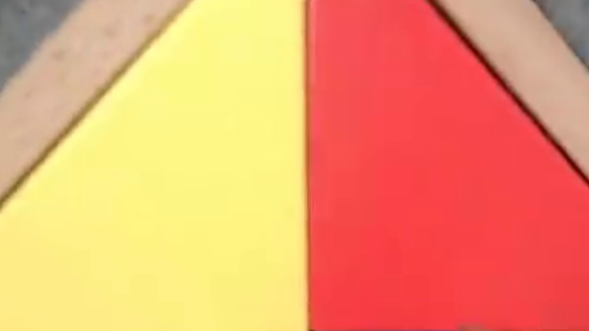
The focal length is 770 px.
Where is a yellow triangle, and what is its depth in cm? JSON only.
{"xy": [157, 231], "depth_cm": 12.3}
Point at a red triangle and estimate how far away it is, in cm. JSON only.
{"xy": [456, 222], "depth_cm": 12.6}
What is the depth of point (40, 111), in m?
0.116
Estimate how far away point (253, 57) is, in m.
0.114
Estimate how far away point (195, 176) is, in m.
0.120
